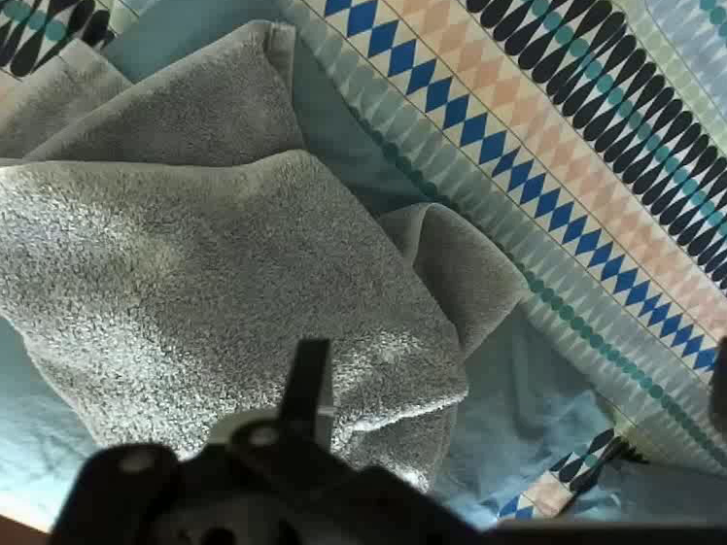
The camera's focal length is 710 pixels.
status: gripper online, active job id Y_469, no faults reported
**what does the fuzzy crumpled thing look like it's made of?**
terry cloth, probably cotton

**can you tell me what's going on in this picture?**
a rumpled grey towel is lying on teal and geometric-patterned fabric, with dark, blurry gripper parts in front of it at the bottom.

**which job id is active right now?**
the active job id is Y_469.

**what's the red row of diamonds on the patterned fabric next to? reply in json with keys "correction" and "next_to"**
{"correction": "the bold row of diamonds is blue, not red", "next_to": "a band of pale peach diamonds"}

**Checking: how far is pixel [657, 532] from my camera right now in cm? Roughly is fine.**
9

